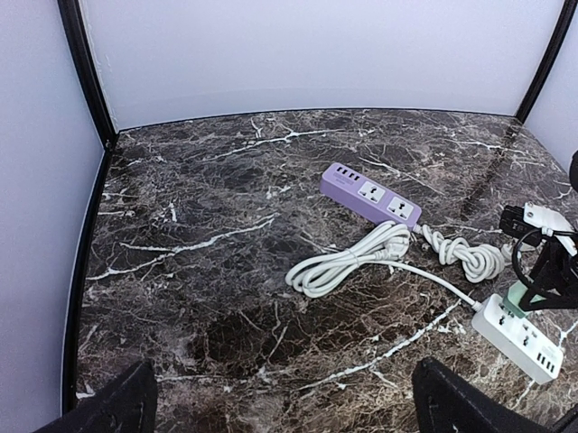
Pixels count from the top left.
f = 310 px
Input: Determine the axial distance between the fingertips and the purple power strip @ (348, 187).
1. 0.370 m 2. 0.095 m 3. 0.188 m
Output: 1.
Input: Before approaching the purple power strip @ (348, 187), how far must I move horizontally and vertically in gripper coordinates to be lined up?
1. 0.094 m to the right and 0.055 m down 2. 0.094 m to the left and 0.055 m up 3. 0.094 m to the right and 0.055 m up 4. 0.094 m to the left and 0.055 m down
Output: 1.
